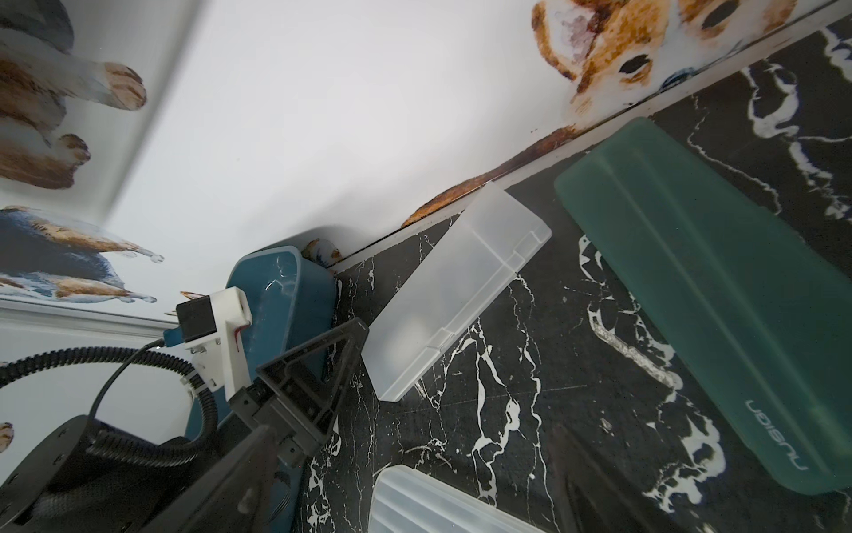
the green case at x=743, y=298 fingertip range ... 18.3 centimetres
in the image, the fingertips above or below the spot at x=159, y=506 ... above
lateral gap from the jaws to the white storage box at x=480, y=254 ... right 5.6 centimetres
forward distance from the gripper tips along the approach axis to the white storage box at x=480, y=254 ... 17.2 centimetres
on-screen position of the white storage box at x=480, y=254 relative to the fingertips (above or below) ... above
